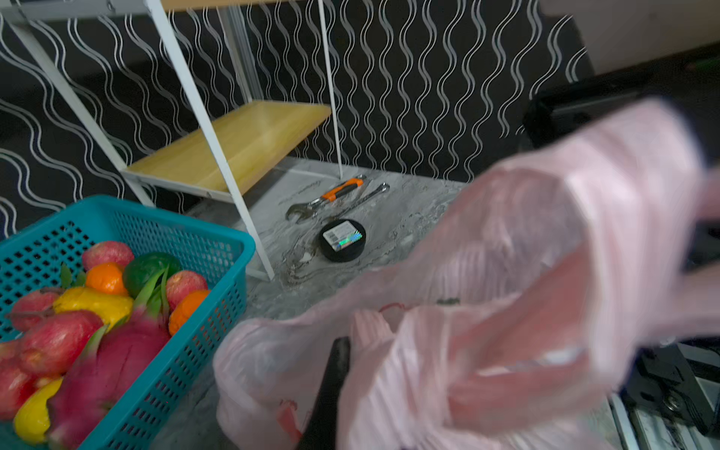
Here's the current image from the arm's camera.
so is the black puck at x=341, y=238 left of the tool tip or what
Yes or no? Yes
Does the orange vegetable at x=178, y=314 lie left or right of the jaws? left
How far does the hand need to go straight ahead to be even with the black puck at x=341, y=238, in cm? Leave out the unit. 30
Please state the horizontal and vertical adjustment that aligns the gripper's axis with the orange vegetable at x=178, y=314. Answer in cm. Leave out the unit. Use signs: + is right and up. (-20, -14)
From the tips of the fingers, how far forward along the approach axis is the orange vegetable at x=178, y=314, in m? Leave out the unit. 0.15
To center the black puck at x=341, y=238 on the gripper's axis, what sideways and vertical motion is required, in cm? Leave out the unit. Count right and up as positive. (-2, -14)
